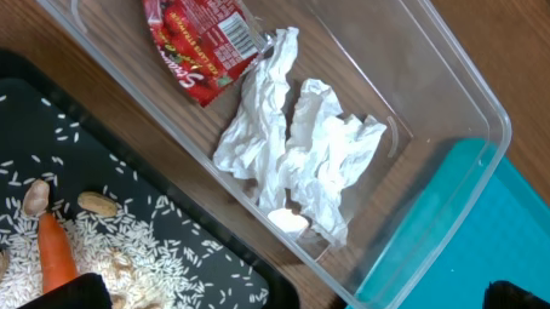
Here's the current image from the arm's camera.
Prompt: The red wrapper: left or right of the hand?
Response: Left

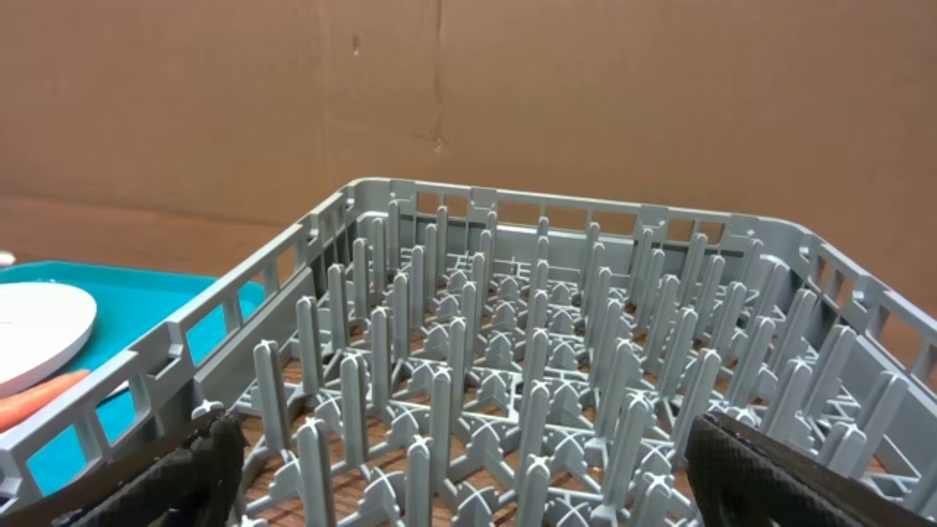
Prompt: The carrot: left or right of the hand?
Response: Left

